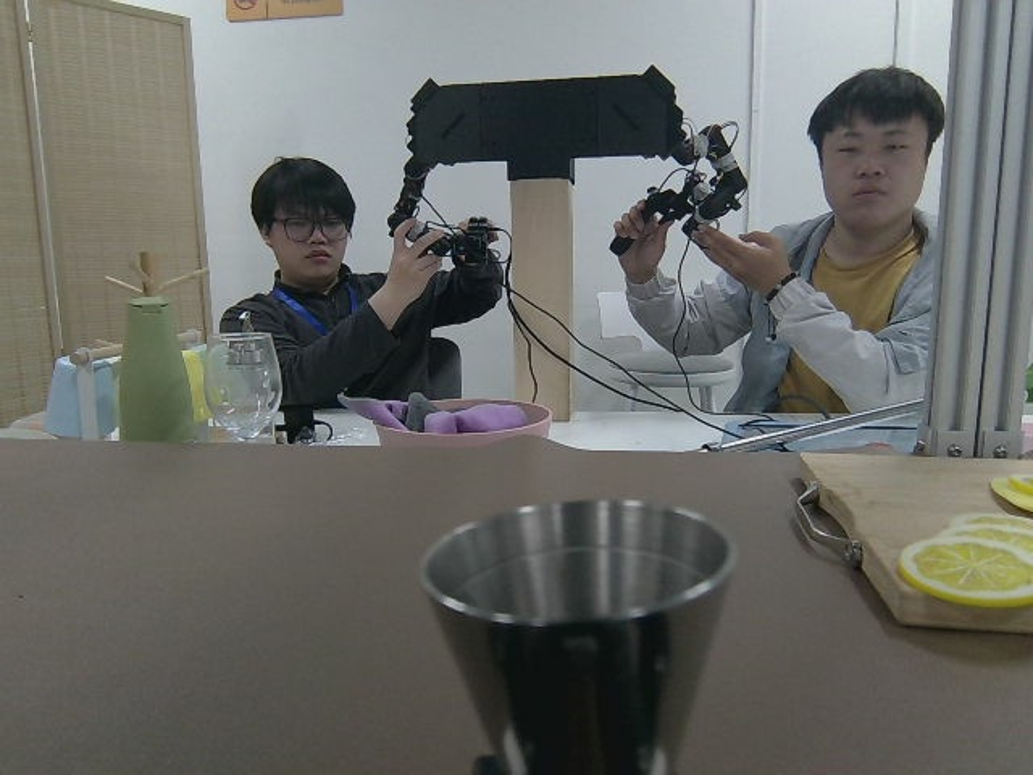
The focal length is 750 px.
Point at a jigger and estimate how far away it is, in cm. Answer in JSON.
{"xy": [589, 682], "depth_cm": 13.1}
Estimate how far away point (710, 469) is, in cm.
57.9
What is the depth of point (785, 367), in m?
1.43
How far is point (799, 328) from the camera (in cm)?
117.5
